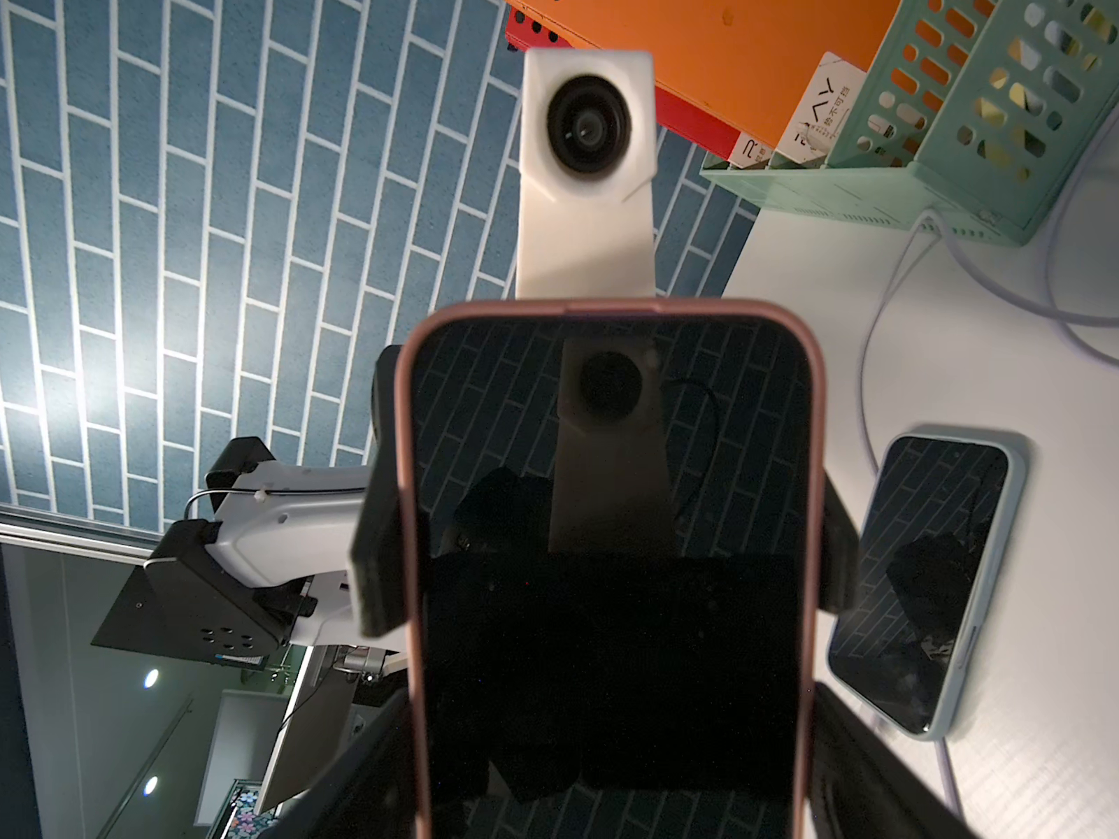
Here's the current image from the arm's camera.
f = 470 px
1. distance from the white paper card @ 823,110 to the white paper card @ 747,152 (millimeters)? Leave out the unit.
85
